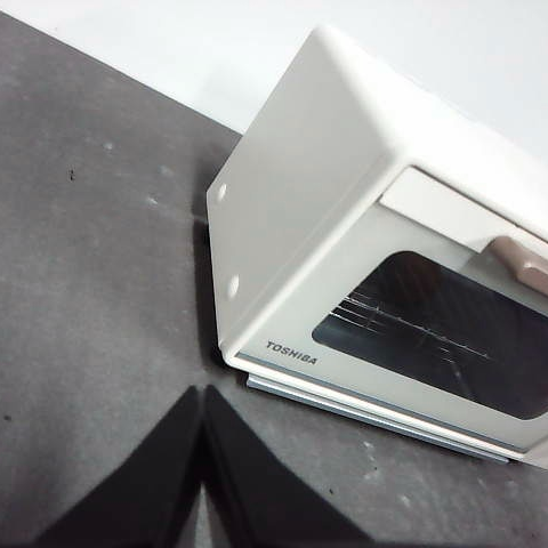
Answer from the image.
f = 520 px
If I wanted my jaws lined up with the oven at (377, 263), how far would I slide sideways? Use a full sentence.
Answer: For the fingers to line up with the oven at (377, 263), the hand should shift 9.8 cm to the right.
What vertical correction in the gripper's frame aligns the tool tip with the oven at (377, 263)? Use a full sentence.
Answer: For the arm to point straight at the oven at (377, 263), its up/down shift in the end effector's frame is 2.6 cm down.
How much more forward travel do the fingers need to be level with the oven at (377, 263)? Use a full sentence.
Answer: Ignoring sideways offset, the oven at (377, 263) is ahead of the fingertips along the approach axis by 17.4 cm.
